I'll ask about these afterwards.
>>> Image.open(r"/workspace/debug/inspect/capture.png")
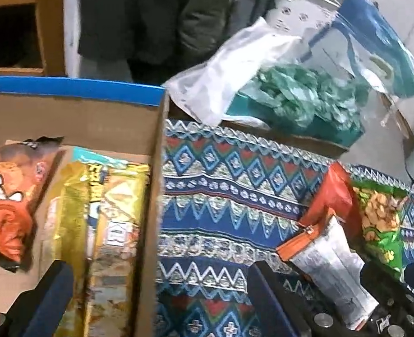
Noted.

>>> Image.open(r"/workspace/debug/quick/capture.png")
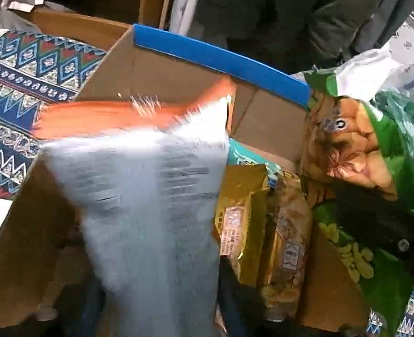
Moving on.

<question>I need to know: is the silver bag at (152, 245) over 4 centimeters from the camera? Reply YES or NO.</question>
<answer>YES.</answer>
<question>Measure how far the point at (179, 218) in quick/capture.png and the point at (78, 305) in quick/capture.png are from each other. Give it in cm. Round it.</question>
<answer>4 centimeters.</answer>
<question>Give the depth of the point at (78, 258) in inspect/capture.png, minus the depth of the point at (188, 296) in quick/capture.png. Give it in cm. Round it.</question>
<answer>12 centimeters.</answer>
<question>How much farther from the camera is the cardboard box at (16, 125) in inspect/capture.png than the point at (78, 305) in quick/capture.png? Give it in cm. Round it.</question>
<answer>22 centimeters.</answer>
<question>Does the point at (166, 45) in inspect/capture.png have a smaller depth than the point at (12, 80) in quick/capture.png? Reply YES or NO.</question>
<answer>NO.</answer>
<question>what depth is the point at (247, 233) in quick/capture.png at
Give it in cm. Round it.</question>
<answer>20 centimeters.</answer>
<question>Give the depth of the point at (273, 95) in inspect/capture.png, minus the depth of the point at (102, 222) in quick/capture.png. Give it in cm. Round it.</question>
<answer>40 centimeters.</answer>
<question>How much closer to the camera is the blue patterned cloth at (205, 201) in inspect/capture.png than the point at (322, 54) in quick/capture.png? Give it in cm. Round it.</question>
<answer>14 centimeters.</answer>
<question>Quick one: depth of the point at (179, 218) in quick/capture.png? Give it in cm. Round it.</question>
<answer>9 centimeters.</answer>
